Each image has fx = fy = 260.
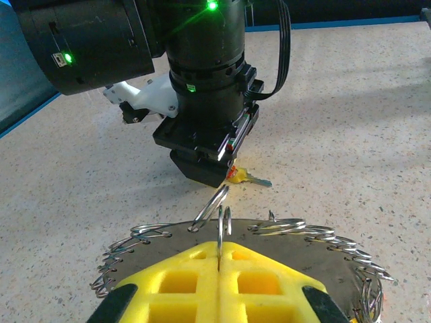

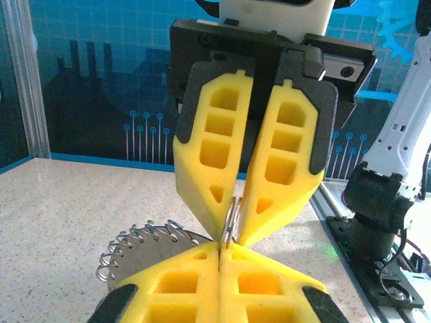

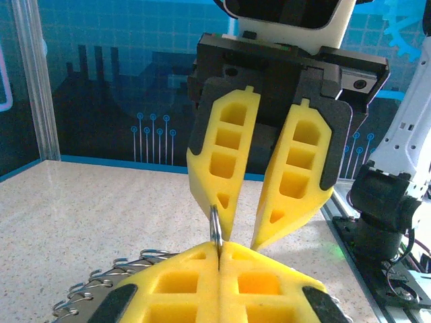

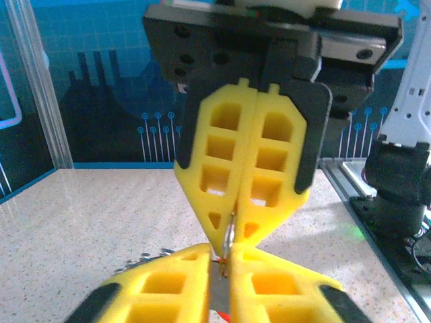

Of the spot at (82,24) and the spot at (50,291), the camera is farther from the spot at (82,24).
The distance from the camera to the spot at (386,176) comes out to thirty-five centimetres.
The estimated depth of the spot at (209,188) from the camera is eleven centimetres.
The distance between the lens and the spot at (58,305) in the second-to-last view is thirty centimetres.
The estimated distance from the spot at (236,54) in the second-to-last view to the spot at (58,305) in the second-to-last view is thirty-four centimetres.
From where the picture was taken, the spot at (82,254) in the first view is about twenty-six centimetres away.
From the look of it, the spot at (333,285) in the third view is thirty-six centimetres from the camera.
